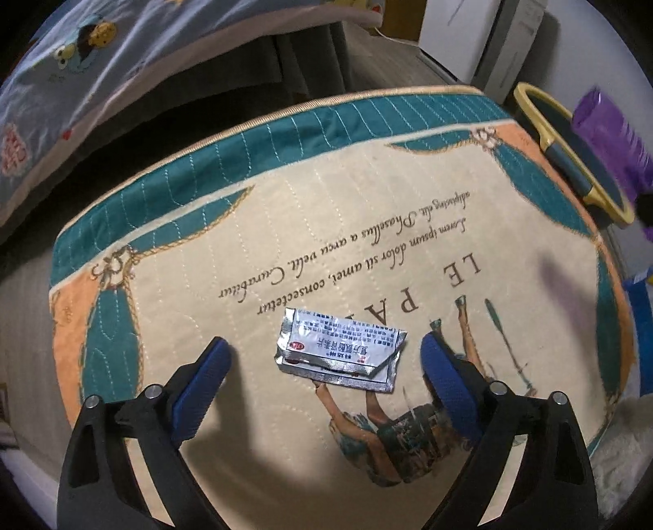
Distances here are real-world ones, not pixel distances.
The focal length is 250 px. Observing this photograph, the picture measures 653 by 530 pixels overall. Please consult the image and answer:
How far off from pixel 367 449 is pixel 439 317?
7.8cm

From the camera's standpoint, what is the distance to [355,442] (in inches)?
3.94

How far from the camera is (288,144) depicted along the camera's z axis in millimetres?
158

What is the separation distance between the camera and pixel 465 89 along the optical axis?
0.685ft

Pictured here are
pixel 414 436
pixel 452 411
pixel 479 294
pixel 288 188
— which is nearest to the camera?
pixel 452 411

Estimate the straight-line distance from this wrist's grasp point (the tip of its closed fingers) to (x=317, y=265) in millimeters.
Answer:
37

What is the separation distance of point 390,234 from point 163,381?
0.499ft

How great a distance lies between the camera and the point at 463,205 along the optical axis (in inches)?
5.87

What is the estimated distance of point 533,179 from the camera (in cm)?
16.4

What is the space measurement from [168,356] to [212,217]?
0.09 metres

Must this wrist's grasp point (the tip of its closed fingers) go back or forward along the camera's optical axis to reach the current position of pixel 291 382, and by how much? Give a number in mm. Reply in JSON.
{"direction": "back", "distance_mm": 20}

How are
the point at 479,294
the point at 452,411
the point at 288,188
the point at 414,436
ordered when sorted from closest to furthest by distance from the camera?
the point at 452,411
the point at 414,436
the point at 479,294
the point at 288,188

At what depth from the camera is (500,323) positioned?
0.399ft

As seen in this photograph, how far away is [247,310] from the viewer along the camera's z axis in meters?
0.12

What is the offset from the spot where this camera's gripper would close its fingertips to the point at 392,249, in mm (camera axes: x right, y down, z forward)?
(36, -46, 6)

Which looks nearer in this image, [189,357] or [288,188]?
[189,357]

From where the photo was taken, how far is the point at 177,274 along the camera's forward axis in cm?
12.7

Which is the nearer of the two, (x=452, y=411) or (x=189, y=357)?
(x=452, y=411)

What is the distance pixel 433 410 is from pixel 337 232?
4.31 inches

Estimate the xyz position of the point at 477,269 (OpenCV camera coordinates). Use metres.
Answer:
(0.092, 0.000, 0.133)

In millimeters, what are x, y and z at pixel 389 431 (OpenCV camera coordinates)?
(31, 80, 102)

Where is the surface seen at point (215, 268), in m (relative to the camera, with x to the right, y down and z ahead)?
(-0.062, -0.001, 0.130)

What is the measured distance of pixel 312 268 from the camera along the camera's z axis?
5.17 inches

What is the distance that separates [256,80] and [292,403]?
448mm

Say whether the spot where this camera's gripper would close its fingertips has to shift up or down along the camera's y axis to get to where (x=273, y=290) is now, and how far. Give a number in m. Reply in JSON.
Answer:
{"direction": "up", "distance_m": 0.024}

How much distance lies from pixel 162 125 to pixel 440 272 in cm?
76.8

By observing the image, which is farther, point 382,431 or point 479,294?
point 479,294
